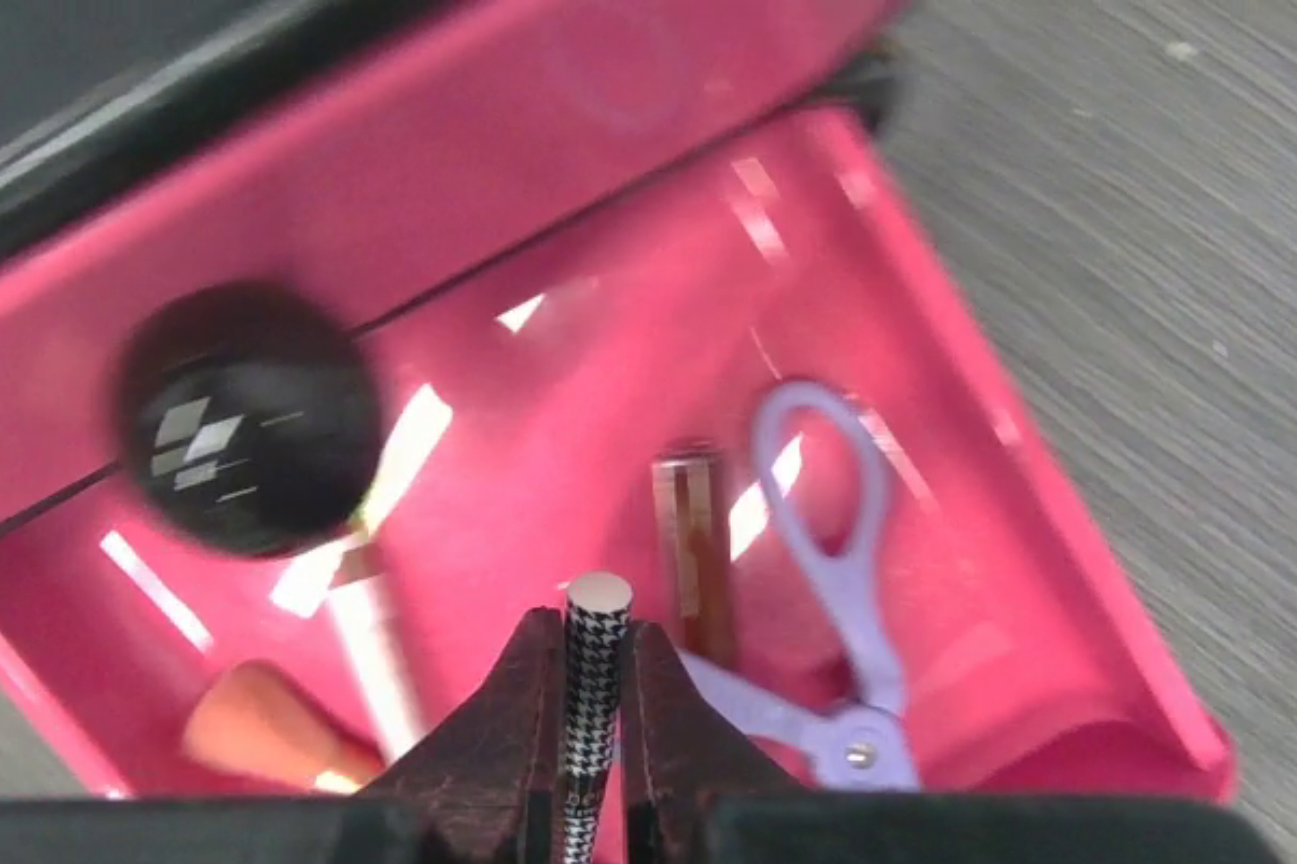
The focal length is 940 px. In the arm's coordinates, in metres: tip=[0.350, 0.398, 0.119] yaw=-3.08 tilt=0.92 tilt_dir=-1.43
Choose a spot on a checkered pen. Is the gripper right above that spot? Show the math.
Checkered pen: pixel (584, 612)
Spot straight below the gripper: (639, 610)
Offset right in the picture ~ 0.000 m
Offset up in the picture ~ 0.006 m
Picture right, in the arm's axes = (cos(yaw), sin(yaw)) = (cos(-3.08), sin(-3.08)) = (-0.998, -0.062)
Picture up, in the arm's axes = (-sin(yaw), cos(yaw)) = (0.062, -0.998)
Move = offset right * picture right + offset up * picture up = 0.000 * (-0.998, -0.062) + 0.006 * (0.062, -0.998) = (0.000, -0.006) m
New position = tip + move = (0.350, 0.398) + (0.000, -0.006) = (0.350, 0.392) m
Distance to move = sqrt(0.000**2 + (-0.006)**2) = 0.006 m
Lined up (within 0.02 m)? 0.006 < 0.02, so yes
